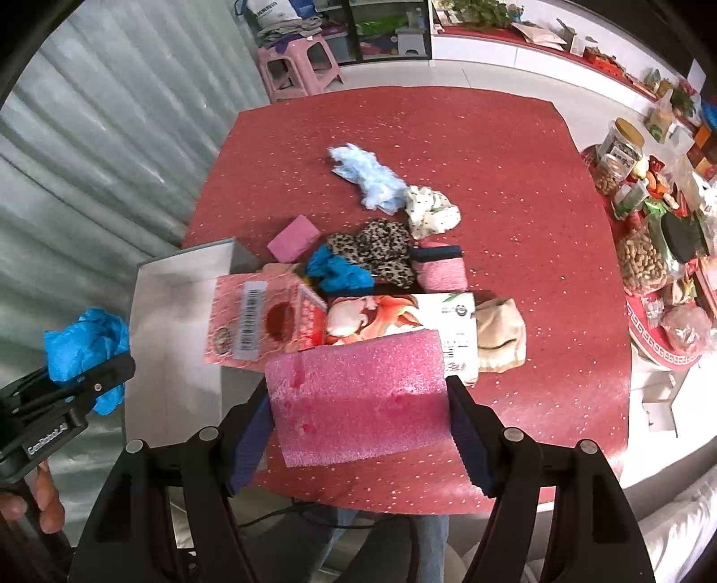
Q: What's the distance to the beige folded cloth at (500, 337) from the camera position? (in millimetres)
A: about 256 millimetres
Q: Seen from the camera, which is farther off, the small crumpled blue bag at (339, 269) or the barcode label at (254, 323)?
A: the small crumpled blue bag
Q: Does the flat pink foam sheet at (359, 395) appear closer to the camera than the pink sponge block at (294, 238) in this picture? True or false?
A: true
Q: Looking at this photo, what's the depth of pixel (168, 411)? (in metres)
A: about 0.336 metres
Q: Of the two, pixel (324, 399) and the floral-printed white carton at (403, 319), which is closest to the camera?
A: pixel (324, 399)
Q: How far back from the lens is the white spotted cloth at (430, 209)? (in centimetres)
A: about 32.6 centimetres
